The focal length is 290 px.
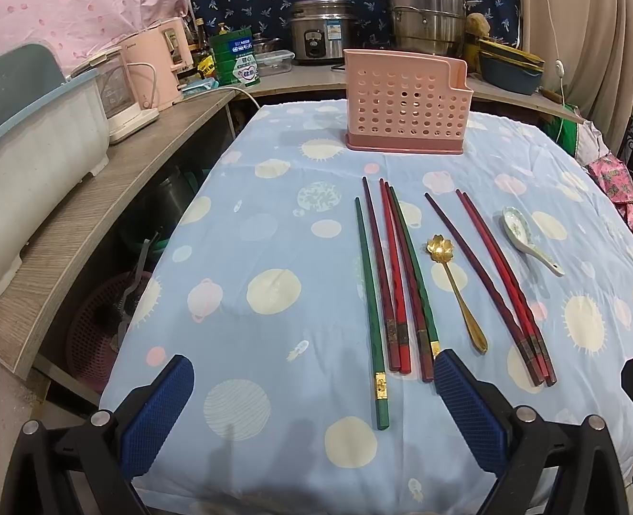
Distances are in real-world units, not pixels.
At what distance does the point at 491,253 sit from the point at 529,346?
0.345 ft

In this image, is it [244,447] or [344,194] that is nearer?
[244,447]

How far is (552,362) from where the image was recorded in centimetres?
17.2

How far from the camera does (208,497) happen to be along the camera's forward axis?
0.436ft

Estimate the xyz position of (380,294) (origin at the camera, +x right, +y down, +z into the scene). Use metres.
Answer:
(0.053, 0.030, 0.237)

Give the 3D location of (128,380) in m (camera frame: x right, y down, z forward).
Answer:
(-0.159, 0.103, 0.195)

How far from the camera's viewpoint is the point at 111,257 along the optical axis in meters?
0.615

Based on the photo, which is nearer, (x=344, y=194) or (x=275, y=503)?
(x=275, y=503)

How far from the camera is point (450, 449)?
14.6 cm

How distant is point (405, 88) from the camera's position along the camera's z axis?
13.12 inches

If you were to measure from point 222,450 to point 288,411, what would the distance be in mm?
54

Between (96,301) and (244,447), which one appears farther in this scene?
(96,301)

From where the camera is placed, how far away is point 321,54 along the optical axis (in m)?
0.837

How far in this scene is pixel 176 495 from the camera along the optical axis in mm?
131

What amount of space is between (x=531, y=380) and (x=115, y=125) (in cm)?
80.0

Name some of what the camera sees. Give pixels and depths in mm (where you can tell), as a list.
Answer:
- blue spotted tablecloth [262,224]: 307 mm
- rice cooker [317,29]: 775 mm
- gold spoon [454,288]: 235 mm
- steel steamer pot [426,10]
- pink perforated utensil holder [405,100]: 346 mm
- lone green chopstick [370,307]: 227 mm

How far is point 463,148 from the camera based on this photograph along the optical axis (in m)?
0.406

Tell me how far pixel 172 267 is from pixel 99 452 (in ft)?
0.835
